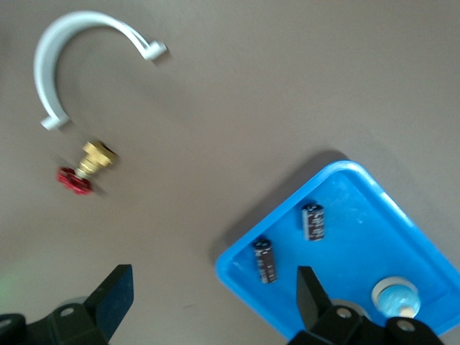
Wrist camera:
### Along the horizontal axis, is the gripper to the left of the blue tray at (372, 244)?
Yep

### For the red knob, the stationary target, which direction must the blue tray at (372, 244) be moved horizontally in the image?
Left

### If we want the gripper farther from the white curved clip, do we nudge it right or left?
Right

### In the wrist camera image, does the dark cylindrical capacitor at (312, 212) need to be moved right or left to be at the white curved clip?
Left

